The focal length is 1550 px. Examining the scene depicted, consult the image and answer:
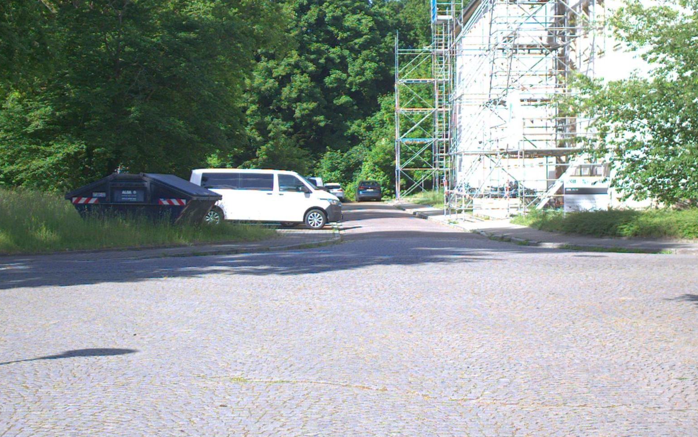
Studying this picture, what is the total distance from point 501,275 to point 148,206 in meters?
16.2

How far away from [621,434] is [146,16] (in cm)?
6468

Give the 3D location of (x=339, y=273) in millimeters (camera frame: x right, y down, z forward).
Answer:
(-131, 804, 22708)

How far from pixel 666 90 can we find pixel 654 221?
332 centimetres

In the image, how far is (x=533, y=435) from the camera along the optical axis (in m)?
8.99

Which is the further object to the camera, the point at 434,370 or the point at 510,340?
the point at 510,340

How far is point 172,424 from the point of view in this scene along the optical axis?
9.42 m

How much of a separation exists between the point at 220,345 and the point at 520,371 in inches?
121

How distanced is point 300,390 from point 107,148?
196 feet

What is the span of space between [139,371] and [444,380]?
2.38m

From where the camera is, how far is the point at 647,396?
420 inches

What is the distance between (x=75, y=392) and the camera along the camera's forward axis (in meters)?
10.6

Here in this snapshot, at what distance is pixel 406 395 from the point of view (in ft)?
34.6

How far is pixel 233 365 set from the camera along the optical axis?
1216cm

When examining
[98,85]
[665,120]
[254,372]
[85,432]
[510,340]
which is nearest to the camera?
[85,432]

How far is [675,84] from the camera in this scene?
38.2 m

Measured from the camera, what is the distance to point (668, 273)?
75.4 ft

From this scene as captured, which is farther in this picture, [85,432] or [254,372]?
[254,372]

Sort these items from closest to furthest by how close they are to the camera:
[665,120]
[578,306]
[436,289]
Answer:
[578,306], [436,289], [665,120]

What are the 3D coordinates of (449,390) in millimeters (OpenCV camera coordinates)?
(693, 1185, 10734)

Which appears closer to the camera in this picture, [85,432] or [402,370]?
[85,432]

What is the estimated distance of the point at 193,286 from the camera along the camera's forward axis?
68.0 ft

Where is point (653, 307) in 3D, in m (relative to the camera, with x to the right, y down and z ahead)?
(3.41, 1.00, 17.38)
